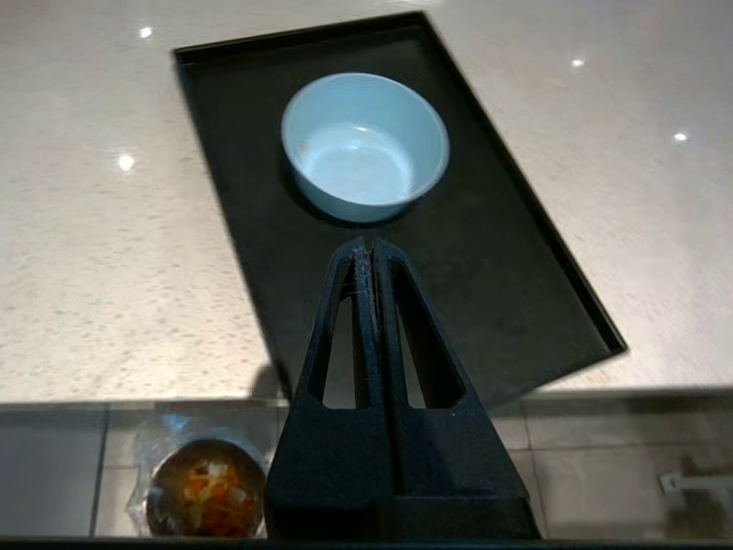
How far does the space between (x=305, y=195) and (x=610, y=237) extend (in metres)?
0.266

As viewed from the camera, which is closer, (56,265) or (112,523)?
(56,265)

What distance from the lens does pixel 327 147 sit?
0.406 metres

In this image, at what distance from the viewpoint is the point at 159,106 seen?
401 millimetres

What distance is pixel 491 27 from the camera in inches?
20.69

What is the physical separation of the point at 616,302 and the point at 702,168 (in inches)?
7.56

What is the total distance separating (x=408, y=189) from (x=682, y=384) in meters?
0.260

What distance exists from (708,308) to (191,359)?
0.418 m

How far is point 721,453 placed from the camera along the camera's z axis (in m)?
1.310

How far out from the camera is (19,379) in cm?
29.6

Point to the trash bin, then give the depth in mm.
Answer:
(202, 490), 791 mm

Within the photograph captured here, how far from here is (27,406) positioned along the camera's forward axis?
29.8cm

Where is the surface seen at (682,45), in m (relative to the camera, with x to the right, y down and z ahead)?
(0.345, -0.252, 0.573)

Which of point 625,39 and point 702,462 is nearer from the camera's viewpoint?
point 625,39

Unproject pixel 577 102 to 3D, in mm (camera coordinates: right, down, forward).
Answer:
(205, -168, 503)

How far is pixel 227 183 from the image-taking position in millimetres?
376

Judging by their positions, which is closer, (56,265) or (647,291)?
(56,265)

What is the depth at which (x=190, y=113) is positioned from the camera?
38.6 centimetres
